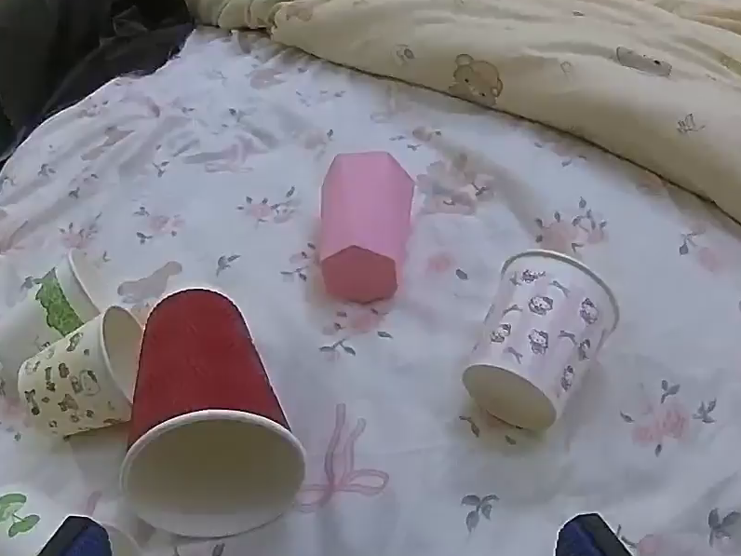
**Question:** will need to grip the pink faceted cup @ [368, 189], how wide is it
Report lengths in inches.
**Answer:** 2.3

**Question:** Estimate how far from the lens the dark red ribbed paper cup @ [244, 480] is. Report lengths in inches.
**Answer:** 10.9

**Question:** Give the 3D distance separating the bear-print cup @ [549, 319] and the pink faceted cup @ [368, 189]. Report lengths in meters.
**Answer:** 0.165

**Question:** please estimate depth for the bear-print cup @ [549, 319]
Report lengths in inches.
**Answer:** 10.3

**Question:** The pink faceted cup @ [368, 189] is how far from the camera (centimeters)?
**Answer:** 37.1

